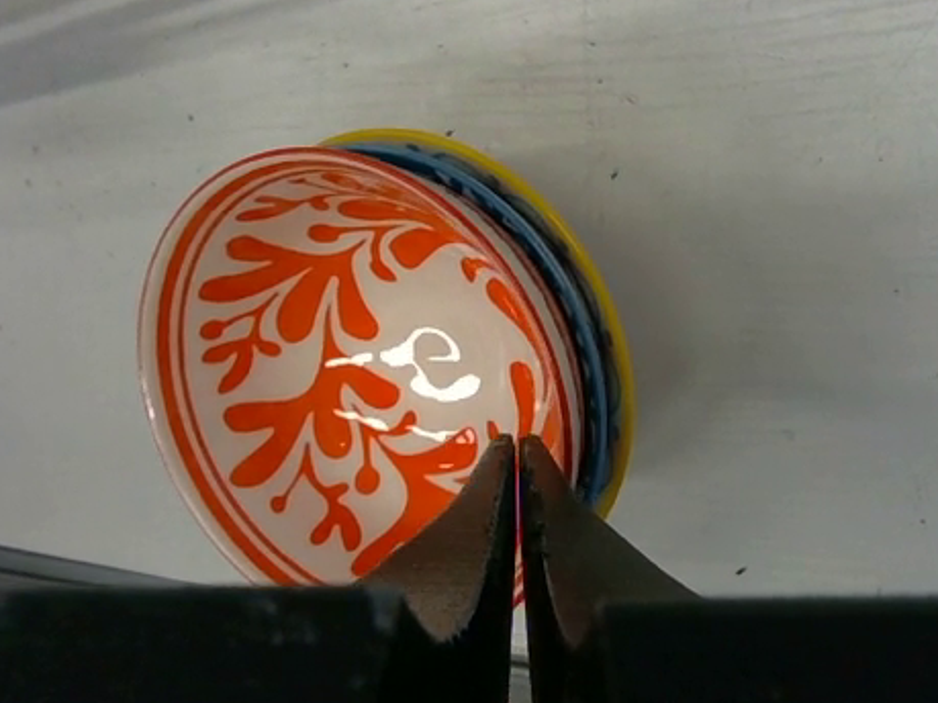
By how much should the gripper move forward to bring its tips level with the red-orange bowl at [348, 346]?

0.055 metres.

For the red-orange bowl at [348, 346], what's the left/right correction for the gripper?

Left: 0.047 metres.

